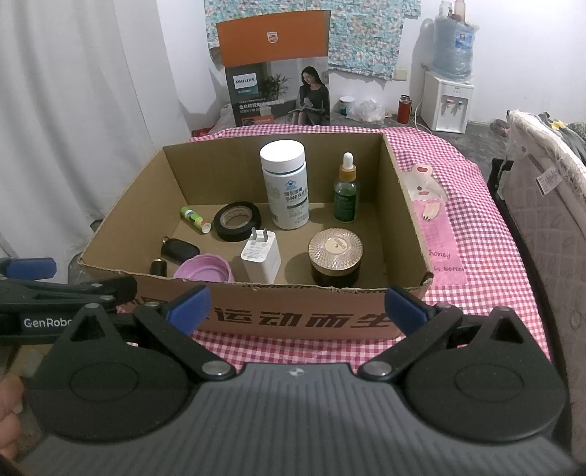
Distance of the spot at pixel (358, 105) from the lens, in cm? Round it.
164 cm, roughly.

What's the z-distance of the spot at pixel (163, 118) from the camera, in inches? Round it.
50 in.

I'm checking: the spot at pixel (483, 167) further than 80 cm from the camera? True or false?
True

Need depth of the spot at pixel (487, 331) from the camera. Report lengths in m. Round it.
Its depth is about 0.06 m.

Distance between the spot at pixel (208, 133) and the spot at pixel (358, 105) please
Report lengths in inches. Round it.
~38 in

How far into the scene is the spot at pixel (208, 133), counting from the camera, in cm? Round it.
That's 135 cm.

